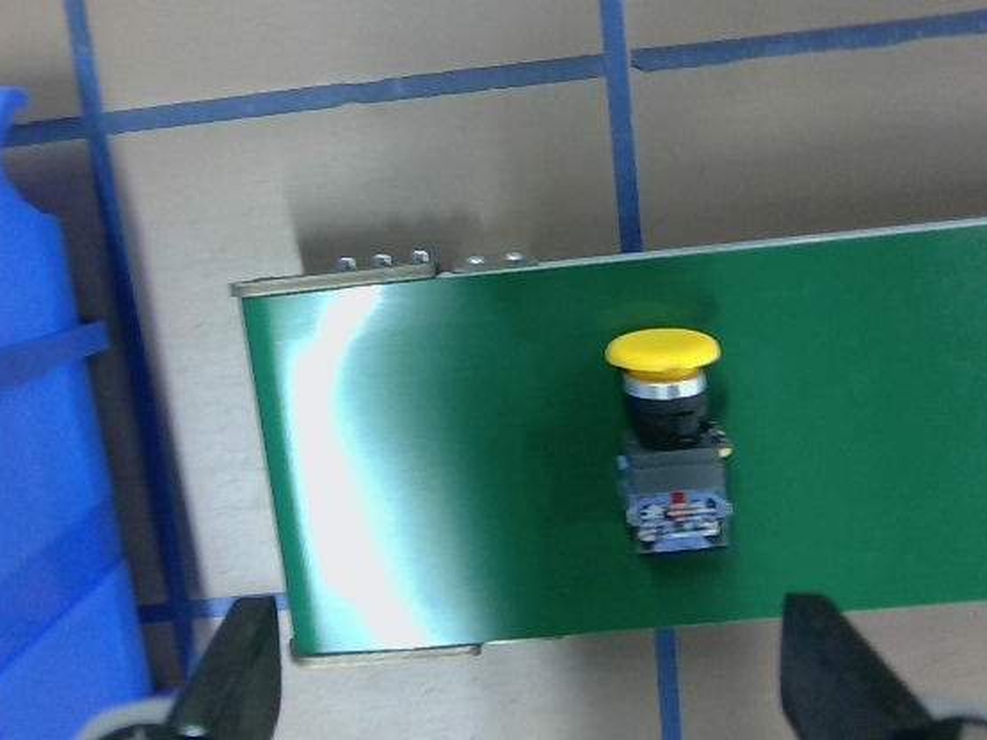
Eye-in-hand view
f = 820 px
To face the yellow-capped button located at [657, 353] head-on, the hand should translate 5 centimetres right and 3 centimetres up.
